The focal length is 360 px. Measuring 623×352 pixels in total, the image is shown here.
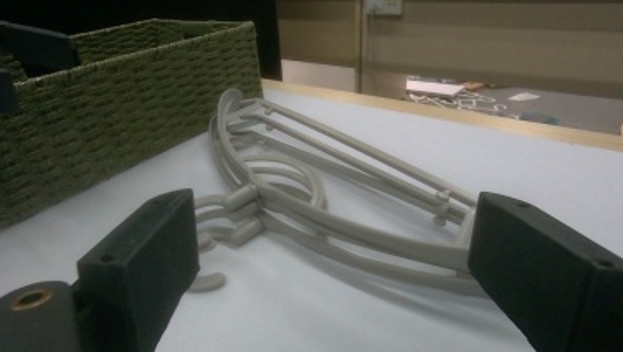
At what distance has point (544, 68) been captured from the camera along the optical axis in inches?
56.40

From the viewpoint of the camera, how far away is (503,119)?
1.699 feet

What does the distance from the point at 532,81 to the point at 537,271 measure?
168.1cm

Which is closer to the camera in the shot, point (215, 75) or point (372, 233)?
point (372, 233)

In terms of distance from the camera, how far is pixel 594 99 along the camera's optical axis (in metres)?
2.138

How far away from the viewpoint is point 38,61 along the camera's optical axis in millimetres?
254

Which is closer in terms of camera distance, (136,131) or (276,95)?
(136,131)

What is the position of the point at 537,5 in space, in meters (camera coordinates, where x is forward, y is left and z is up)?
(1.347, -0.827, 0.623)

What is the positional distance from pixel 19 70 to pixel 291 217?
0.511 meters

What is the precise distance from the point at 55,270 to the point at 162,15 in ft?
3.259

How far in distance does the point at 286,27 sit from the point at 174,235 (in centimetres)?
211.4

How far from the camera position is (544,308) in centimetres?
7.6

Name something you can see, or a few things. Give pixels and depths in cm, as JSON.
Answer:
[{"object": "green woven basket", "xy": [106, 109], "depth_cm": 37.8}, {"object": "white table", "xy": [347, 332], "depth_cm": 21.7}]

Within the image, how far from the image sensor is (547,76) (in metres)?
1.440

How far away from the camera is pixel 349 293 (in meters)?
0.243

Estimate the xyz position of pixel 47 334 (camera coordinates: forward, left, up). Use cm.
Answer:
(5.1, 3.9, -2.3)

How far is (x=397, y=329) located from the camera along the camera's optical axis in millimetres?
217

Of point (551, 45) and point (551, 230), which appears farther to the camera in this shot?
point (551, 45)
